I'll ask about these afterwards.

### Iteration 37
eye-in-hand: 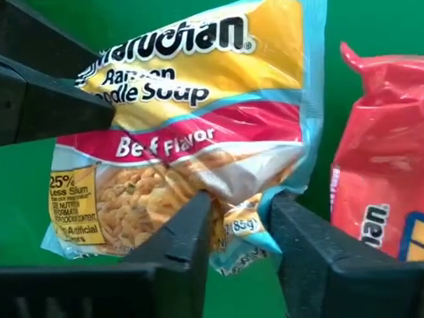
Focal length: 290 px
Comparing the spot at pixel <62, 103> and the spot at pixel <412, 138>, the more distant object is the spot at pixel <62, 103>.
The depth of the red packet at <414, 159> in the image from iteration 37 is 0.08 metres.

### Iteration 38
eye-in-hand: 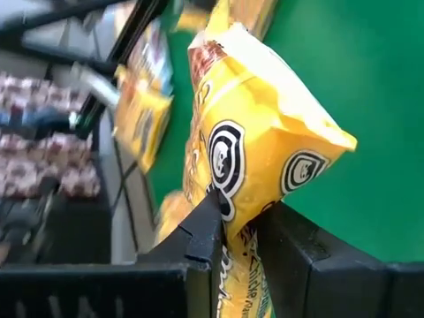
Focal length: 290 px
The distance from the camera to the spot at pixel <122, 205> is 2.73 metres.
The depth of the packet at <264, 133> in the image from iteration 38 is 0.08 metres.
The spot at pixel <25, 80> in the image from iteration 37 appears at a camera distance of 0.10 metres.

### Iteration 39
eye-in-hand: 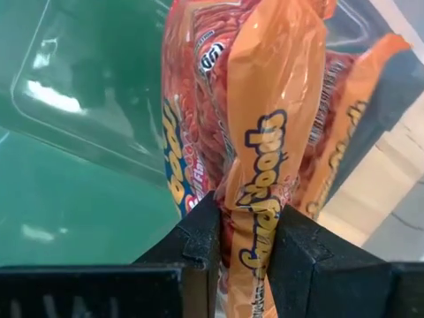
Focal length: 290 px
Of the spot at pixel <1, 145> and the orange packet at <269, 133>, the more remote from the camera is the spot at pixel <1, 145>.
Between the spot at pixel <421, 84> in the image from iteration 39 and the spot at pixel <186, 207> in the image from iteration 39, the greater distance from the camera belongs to the spot at pixel <421, 84> in the image from iteration 39.

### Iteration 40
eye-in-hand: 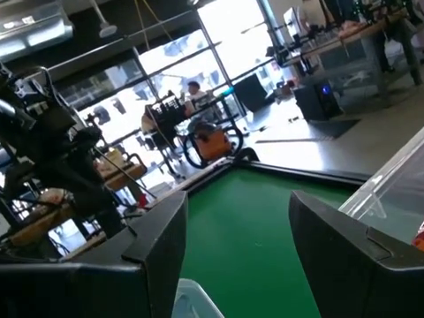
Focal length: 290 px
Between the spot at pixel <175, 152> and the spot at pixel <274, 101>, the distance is 1.58 metres.
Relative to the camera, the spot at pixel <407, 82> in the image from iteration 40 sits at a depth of 2.91 metres.
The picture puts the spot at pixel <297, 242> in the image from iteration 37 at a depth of 0.07 metres.
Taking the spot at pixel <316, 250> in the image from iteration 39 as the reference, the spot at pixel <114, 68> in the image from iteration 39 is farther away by 0.14 metres.
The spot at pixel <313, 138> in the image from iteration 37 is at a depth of 0.10 metres.
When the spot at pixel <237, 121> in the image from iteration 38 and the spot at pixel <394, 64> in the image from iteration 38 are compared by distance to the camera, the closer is the spot at pixel <237, 121> in the image from iteration 38.
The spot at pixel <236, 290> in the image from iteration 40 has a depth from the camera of 0.34 metres.
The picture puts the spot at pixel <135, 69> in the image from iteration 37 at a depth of 0.12 metres.
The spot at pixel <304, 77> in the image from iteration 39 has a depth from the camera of 0.07 metres.
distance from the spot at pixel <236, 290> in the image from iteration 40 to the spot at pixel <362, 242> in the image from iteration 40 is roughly 0.31 metres
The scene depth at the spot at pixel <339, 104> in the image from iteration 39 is 0.13 metres.
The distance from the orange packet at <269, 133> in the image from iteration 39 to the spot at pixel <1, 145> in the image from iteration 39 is 0.21 metres.
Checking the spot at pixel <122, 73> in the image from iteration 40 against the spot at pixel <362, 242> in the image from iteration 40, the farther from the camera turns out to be the spot at pixel <122, 73> in the image from iteration 40.
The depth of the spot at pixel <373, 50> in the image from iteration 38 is 0.26 metres.
